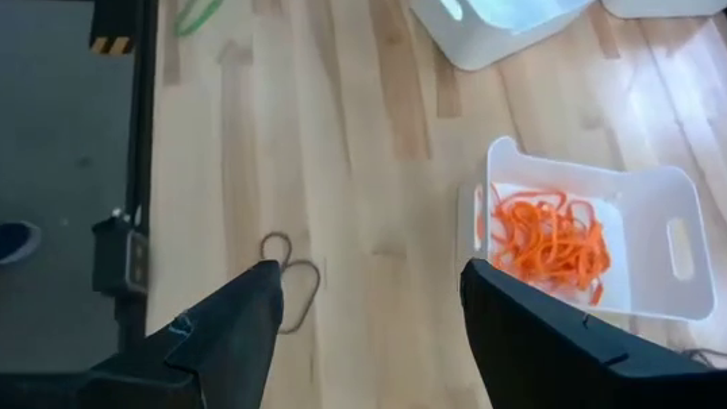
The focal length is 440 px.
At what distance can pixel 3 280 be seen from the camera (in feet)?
3.486

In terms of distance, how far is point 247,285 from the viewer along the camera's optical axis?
87 mm

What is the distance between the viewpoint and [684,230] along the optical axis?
15.86 inches

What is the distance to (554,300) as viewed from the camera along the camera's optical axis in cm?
8.5

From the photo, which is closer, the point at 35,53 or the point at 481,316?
the point at 481,316

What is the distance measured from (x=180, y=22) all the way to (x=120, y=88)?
1.042 m

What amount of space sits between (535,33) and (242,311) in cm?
50.7

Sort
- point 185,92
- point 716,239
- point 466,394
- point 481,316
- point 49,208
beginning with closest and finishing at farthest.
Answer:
point 481,316 → point 466,394 → point 185,92 → point 716,239 → point 49,208

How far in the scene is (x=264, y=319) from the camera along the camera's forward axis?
8.7cm

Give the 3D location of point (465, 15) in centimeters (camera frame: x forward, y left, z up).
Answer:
(44.0, -10.0, 18.6)

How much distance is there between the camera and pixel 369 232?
413mm

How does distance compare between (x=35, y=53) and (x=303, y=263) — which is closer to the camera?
(x=303, y=263)

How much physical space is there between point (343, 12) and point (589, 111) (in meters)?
0.302

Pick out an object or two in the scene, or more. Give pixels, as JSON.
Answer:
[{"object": "dark band", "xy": [288, 288]}]

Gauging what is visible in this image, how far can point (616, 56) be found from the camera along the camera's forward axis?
55.5 centimetres

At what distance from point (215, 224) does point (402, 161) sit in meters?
0.191

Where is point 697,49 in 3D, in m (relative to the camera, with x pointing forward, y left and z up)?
(0.587, -0.427, 0.199)

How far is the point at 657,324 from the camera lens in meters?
0.441
